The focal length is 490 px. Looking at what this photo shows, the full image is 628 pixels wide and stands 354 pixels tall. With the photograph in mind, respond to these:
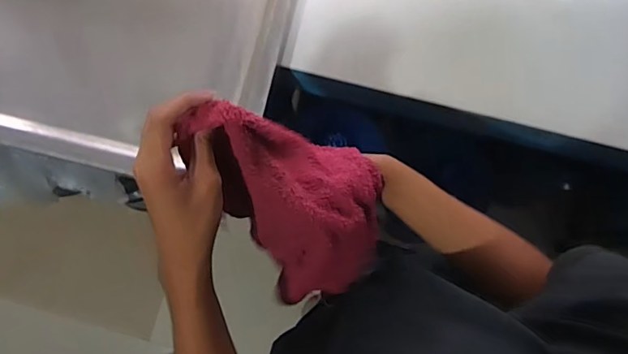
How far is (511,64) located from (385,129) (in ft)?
1.193

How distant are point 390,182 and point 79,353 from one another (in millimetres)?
1303

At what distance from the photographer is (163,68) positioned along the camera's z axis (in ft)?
2.255

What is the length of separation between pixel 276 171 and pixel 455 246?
21.1 cm

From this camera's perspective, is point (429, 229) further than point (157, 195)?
Yes

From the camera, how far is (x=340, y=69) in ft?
2.332

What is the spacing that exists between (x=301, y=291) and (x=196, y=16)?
1.377 ft

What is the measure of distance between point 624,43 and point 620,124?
121mm

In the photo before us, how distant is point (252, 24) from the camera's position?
2.241 feet

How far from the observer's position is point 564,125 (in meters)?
0.797

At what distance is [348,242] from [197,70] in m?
0.344

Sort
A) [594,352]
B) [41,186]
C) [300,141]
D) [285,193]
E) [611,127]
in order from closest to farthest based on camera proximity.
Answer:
[594,352], [285,193], [300,141], [611,127], [41,186]

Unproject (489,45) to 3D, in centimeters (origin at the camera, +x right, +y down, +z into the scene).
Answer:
(29.4, -21.9, 81.9)

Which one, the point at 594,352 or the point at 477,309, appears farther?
the point at 477,309

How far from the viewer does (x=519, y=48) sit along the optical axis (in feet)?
2.627

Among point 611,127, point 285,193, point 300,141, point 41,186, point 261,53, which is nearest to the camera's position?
point 285,193

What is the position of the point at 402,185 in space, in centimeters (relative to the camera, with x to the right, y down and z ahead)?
(9.4, 0.9, 52.0)

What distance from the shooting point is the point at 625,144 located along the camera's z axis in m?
0.731

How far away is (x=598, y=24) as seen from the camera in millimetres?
736

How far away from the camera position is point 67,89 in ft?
2.282

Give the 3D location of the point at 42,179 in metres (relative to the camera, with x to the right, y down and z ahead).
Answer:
(-0.628, 0.007, 1.132)

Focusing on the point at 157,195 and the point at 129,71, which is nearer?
the point at 157,195

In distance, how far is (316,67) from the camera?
71.3cm
